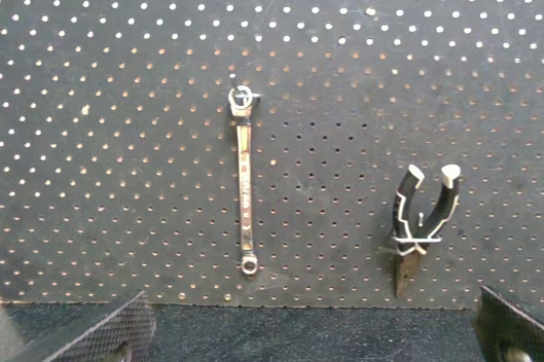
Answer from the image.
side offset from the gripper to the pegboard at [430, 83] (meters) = 0.103 to the right
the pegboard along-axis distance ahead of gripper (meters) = 0.268
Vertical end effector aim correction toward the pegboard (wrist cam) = up
